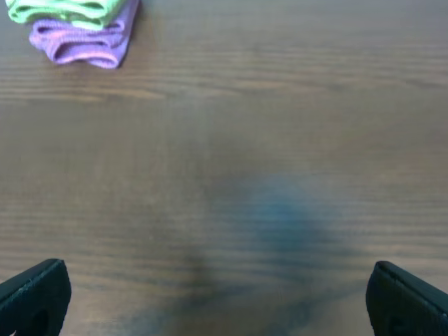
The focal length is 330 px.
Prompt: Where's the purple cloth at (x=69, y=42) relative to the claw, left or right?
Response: left

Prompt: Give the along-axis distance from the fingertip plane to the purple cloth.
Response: 11.5 in.

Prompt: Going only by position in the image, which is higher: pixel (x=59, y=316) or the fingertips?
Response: In the image, the fingertips appear higher than pixel (x=59, y=316).

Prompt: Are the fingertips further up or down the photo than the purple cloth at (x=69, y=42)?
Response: In the photo, the fingertips appear further down.

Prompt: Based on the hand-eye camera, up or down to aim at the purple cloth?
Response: Up, in its own frame.

